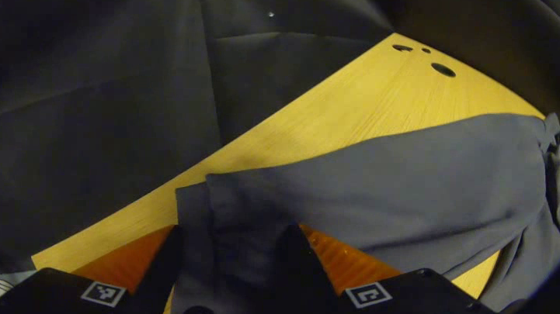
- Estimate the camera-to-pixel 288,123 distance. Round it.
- 26 cm
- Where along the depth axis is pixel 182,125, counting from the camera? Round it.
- 55 cm
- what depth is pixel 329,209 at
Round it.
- 19 cm
